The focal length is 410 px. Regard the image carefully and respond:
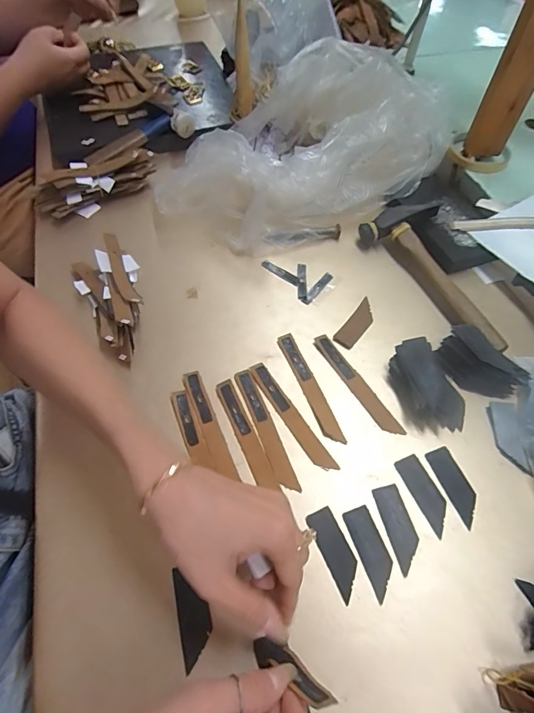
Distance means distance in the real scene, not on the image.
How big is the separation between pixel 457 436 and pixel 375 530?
118mm

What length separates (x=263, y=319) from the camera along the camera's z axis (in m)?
0.450

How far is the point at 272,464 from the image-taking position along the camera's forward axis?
35.8 centimetres

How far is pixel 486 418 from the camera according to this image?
0.384m

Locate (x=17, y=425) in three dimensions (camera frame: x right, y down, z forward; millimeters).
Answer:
(-277, 76, 452)

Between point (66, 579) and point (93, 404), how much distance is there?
136mm

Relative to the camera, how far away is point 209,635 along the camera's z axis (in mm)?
288

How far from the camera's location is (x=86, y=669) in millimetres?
273

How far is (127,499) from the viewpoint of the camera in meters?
0.340

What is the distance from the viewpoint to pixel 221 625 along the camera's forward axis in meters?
0.292

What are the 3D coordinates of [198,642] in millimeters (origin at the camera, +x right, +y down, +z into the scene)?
(-48, 200, 286)

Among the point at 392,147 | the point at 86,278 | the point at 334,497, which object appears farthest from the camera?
the point at 392,147

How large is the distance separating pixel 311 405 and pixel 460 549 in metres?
0.166

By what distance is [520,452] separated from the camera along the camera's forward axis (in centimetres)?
36.3

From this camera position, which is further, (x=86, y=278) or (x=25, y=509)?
(x=86, y=278)

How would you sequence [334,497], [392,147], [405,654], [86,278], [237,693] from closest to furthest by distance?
[237,693], [405,654], [334,497], [86,278], [392,147]

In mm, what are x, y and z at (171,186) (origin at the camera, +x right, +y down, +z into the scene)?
(-125, -224, 539)

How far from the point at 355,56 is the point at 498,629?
64.0 cm

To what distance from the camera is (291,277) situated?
47.8 cm

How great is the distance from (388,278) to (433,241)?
0.235ft

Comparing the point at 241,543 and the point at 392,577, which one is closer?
the point at 241,543

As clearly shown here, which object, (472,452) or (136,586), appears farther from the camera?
(472,452)

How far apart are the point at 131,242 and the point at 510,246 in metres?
0.453
